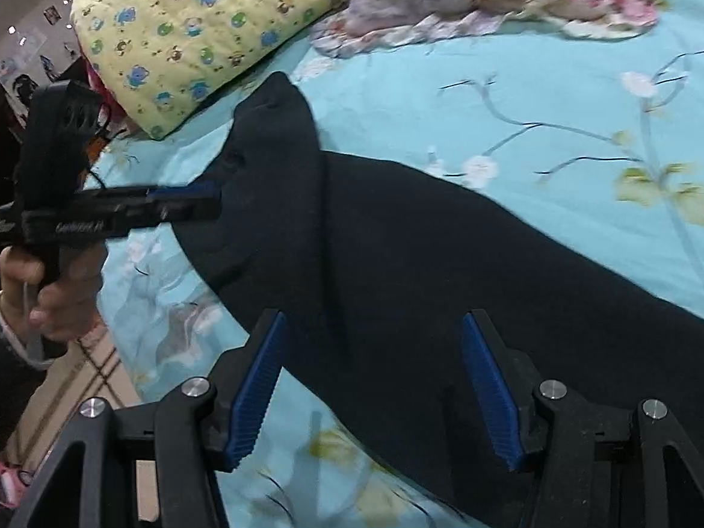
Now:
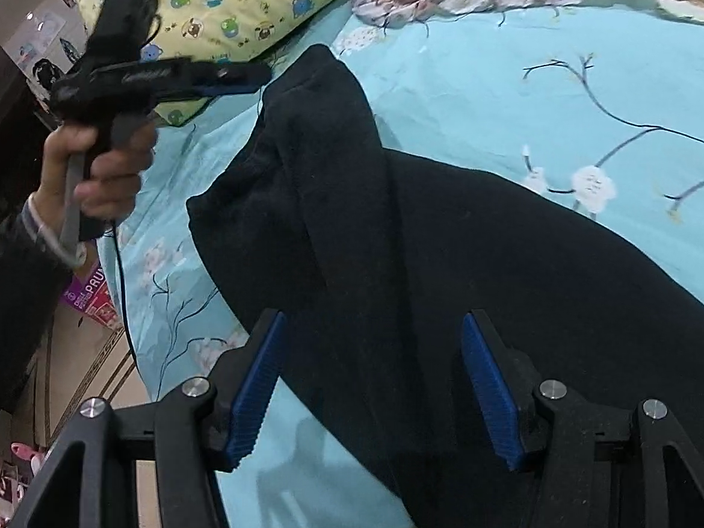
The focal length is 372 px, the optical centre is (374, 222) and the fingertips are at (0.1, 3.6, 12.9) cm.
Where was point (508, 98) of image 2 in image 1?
[423, 111]
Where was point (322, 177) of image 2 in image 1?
[277, 175]
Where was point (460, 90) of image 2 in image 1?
[388, 106]
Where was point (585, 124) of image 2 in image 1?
[481, 126]
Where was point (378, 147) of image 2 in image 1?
[318, 150]
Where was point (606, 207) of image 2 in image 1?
[488, 183]
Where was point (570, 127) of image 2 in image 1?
[468, 129]
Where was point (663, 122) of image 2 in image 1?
[546, 119]
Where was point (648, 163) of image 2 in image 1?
[528, 150]
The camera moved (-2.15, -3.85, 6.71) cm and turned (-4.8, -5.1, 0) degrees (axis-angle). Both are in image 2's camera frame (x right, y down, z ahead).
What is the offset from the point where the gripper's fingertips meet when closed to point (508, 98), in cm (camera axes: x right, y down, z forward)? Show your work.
In image 1: (423, 111)
Lens distortion: too large to triangulate
Depth ≈ 24.0 cm
Right of the camera ≈ 9.4 cm
Down from the camera ≈ -8.8 cm
From the fingertips = (right, down, depth) - fingertips = (9.4, -8.8, 24.0) - (0.1, 3.6, 12.9) = (9.3, -12.4, 11.1) cm
Between the fingers? no
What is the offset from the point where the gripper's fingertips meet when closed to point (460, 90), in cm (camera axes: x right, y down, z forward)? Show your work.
In image 1: (388, 106)
Lens distortion: too large to triangulate
Depth ≈ 27.0 cm
Right of the camera ≈ 6.7 cm
Down from the camera ≈ -10.3 cm
From the fingertips = (right, down, depth) - fingertips = (6.7, -10.3, 27.0) - (0.1, 3.6, 12.9) = (6.6, -13.9, 14.1) cm
Between the fingers? no
